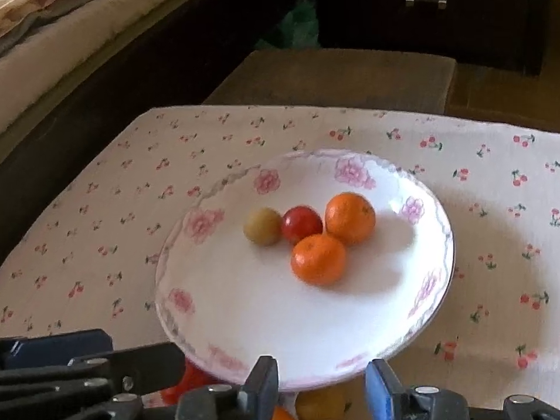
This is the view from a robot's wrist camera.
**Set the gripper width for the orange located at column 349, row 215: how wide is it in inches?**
1.3

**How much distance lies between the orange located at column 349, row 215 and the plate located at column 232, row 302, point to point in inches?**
3.7

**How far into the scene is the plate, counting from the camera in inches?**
10.9

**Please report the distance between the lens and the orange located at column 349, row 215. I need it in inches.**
10.8

